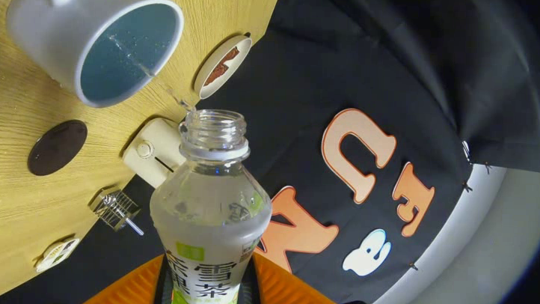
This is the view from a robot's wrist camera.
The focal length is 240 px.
What depth would a depth sensor at the camera report for the dark round coaster at <57, 148>?
Options: 41cm | 22cm
22cm
is the white tag at <56, 253> more distant from the lens than the white mug at <82, 27>
Options: Yes | No
Yes
How far apart are the white mug at <82, 27> and the white tag at <56, 253> in real space, point to point?
Options: 30cm | 6cm | 14cm | 66cm
66cm
Is point <257, 233> more remote from the camera than point <16, 255>?
Options: No | Yes
No
